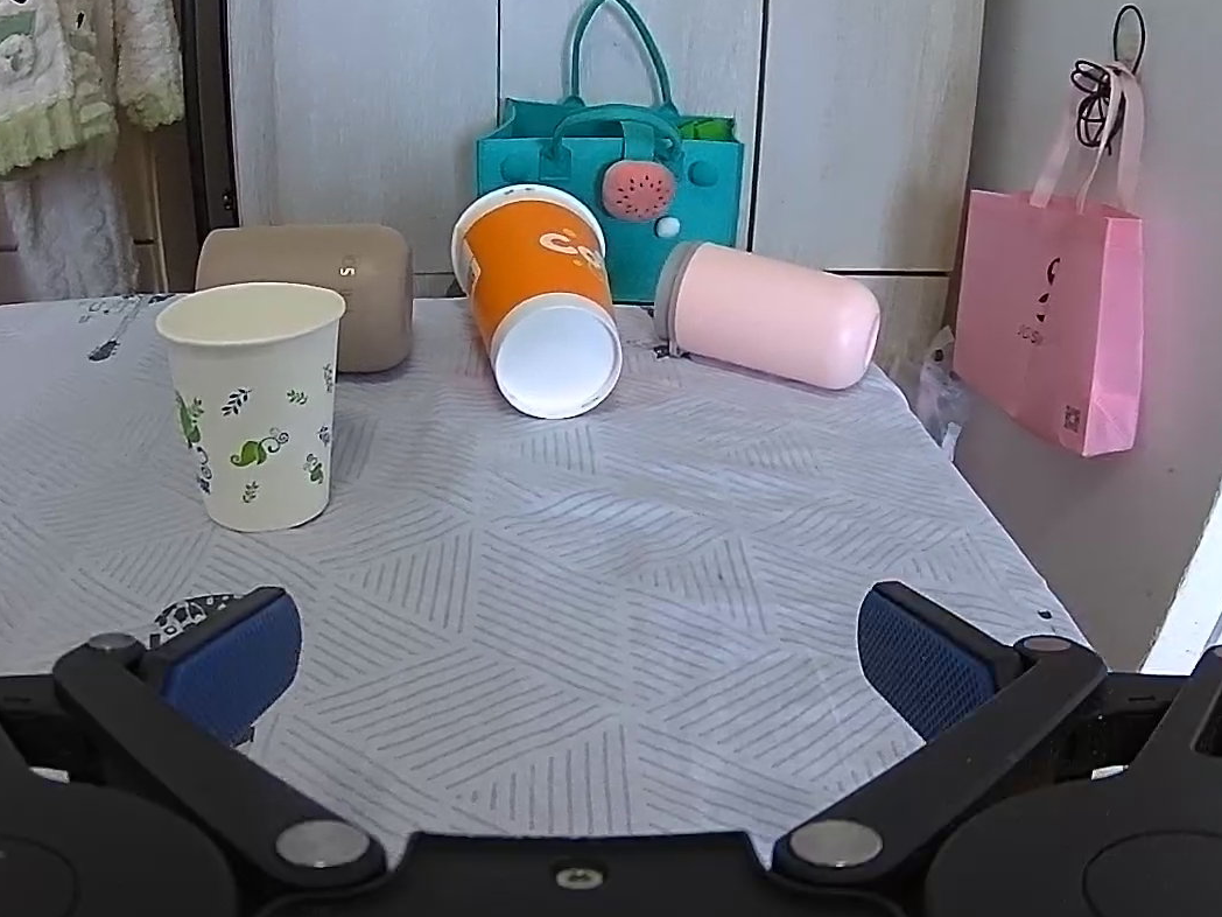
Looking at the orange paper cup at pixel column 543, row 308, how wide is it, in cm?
6.5 centimetres.
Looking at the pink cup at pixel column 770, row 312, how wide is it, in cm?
6.0 centimetres.
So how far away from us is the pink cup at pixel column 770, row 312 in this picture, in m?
0.434 metres.
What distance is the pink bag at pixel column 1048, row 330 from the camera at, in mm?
877 millimetres.
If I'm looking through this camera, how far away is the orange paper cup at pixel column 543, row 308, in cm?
37.7 centimetres.
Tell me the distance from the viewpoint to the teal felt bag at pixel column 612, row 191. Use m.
0.892 metres.
